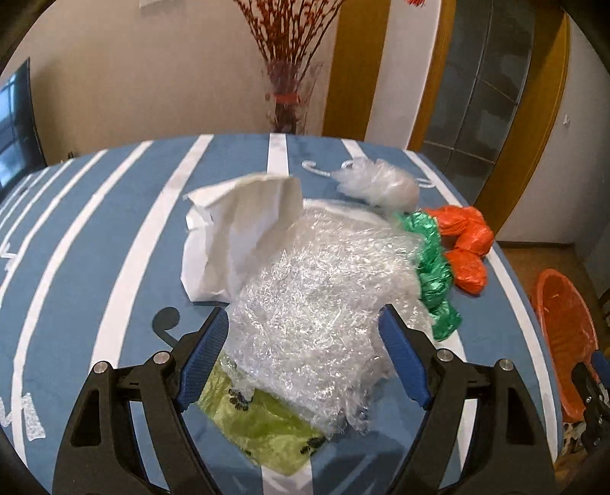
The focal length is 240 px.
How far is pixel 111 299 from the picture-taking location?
14.3cm

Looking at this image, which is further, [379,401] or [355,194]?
[355,194]

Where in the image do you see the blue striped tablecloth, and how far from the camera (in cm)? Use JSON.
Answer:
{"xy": [115, 244], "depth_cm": 18.1}

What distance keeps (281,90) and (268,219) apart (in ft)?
1.38

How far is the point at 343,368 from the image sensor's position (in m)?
0.10

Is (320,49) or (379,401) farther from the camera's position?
(320,49)

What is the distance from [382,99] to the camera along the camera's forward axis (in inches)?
27.21

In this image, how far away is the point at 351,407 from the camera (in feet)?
0.30

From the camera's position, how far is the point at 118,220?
0.20 meters

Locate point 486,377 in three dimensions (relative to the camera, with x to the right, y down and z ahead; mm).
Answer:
(66, 48, 56)

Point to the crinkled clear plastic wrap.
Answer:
[317, 301]

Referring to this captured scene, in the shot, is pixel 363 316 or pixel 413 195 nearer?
pixel 363 316

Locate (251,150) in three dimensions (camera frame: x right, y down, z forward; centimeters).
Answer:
(-8.1, -14.9, 33.3)

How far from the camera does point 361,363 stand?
0.325 ft

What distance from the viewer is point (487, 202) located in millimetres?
1314

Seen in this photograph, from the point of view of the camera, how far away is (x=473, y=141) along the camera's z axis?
3.566 ft

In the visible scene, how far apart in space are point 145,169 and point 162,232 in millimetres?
167

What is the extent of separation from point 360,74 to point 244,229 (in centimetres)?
77.6

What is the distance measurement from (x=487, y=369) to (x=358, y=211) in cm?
19.4
